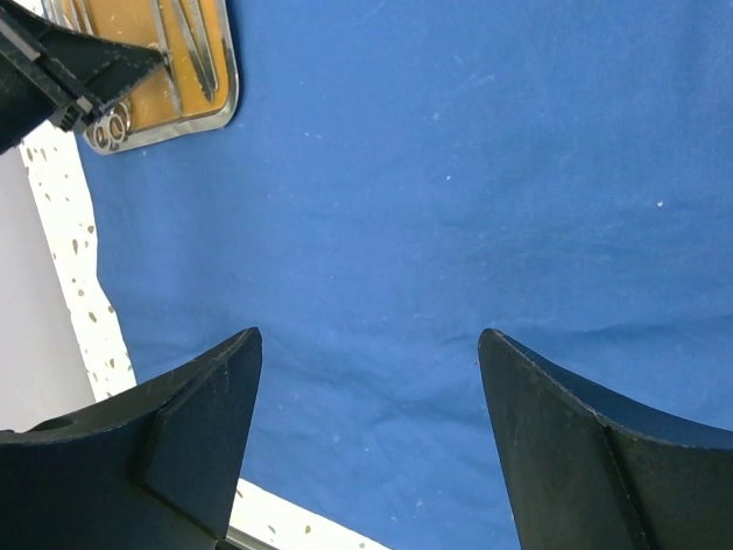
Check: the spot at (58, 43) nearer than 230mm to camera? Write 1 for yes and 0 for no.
0

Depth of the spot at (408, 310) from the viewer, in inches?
13.2in.

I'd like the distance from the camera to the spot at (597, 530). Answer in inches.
2.8in.

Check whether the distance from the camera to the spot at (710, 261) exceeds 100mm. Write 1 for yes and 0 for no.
1

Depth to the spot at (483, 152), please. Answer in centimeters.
27.7cm.

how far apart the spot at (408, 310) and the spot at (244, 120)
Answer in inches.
8.1in.

